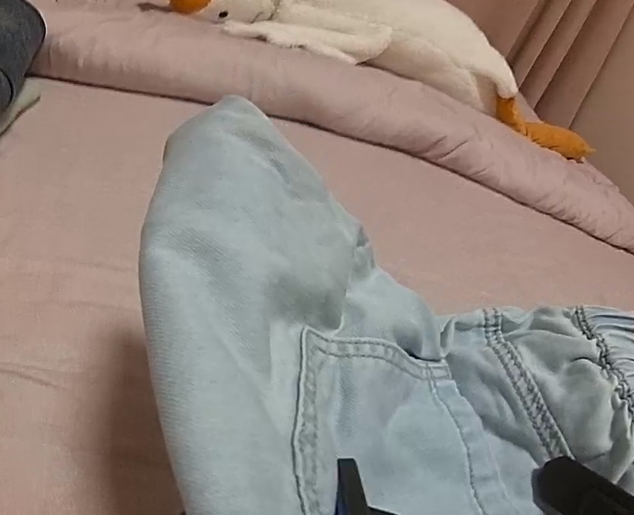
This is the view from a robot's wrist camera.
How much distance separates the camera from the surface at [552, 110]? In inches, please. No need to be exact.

Approximately 63 inches.

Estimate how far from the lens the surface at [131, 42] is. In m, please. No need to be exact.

That's 0.50 metres.

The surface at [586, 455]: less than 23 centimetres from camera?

yes

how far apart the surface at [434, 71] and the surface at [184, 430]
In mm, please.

Estimated: 832 millimetres.

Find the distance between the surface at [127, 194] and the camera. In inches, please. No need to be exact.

Somewhere near 14 inches.

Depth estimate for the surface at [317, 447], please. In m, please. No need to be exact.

About 0.11 metres.

